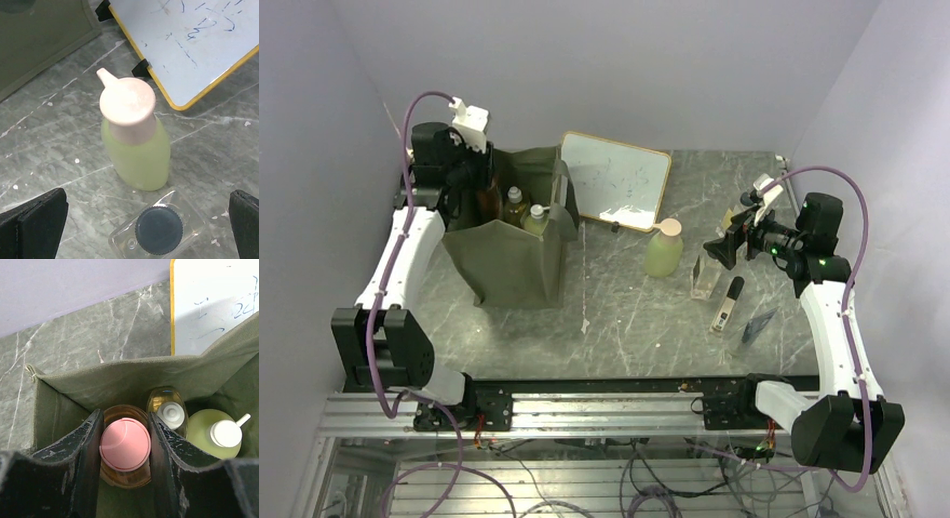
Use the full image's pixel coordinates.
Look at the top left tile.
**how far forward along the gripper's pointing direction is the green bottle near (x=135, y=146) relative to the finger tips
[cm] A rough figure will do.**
10cm

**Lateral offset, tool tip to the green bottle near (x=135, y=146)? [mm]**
left: 19mm

